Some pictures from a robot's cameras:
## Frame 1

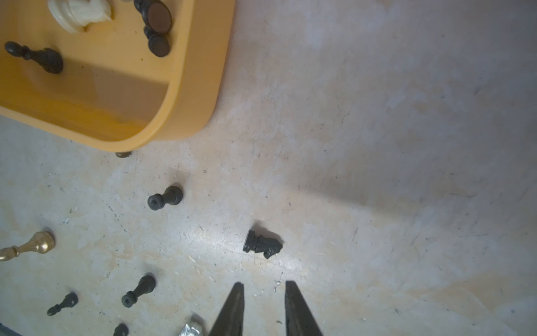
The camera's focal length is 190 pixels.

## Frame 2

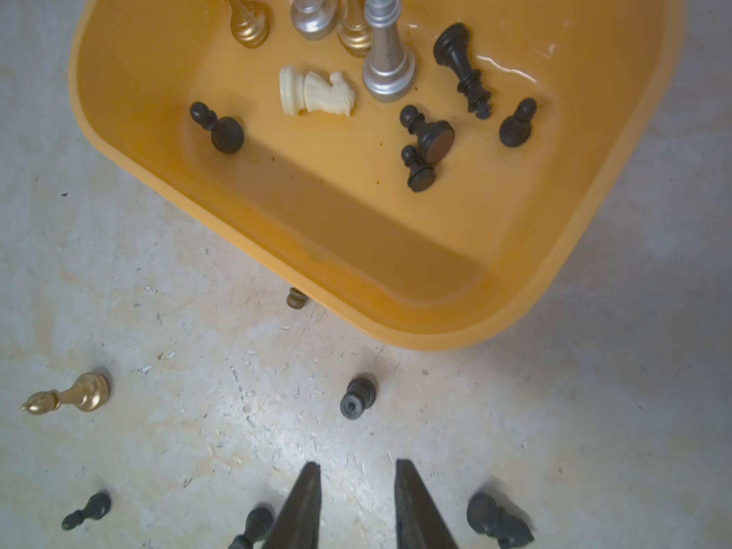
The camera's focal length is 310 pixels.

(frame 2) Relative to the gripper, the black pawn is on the left.
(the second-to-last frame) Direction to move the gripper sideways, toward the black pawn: left.
